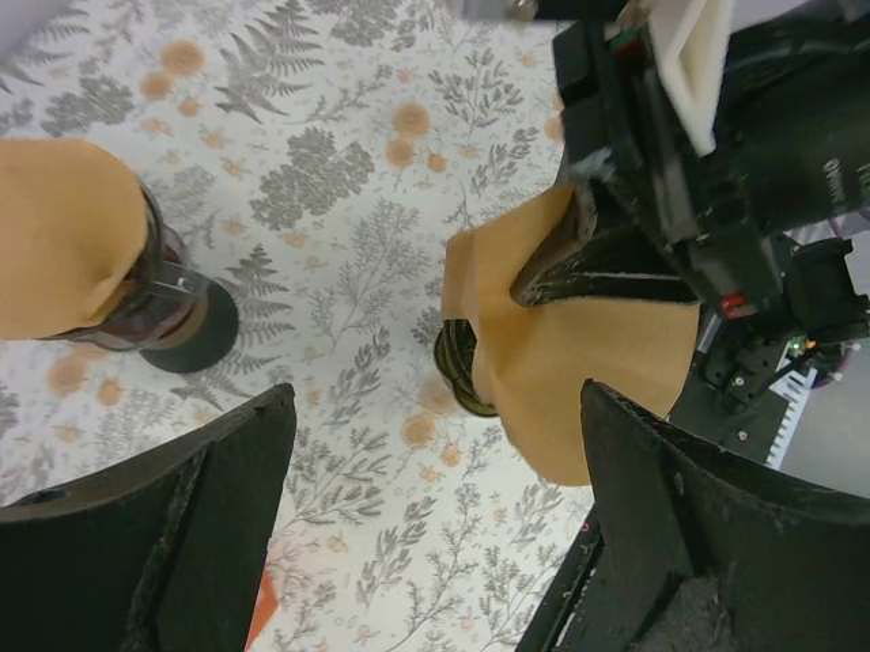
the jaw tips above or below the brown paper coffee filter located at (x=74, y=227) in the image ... below
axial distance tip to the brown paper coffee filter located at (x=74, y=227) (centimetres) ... 17
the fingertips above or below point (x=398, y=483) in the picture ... above
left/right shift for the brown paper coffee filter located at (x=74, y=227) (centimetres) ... left 22
